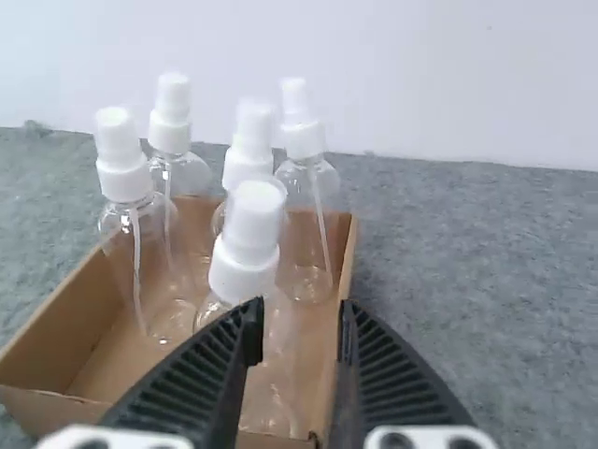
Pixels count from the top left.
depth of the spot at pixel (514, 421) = 9.6 inches
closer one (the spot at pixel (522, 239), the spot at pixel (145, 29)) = the spot at pixel (522, 239)
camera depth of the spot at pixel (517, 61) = 15.6 inches
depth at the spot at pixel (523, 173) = 17.8 inches
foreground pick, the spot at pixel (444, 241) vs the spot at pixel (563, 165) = the spot at pixel (444, 241)
